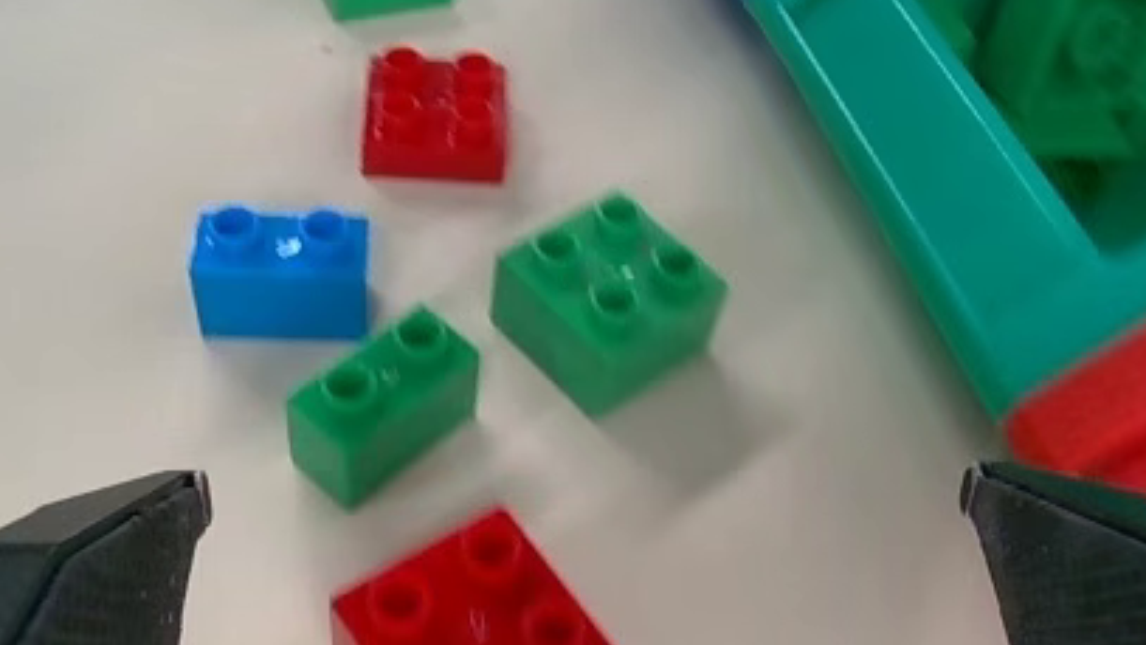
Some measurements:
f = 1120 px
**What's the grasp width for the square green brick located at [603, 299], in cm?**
~3.8 centimetres

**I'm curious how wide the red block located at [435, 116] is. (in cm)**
~3.2 centimetres

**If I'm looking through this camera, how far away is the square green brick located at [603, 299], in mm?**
~211 millimetres

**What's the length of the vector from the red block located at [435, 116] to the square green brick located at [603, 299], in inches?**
~2.8 inches

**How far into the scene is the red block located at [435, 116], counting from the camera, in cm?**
~25.1 centimetres

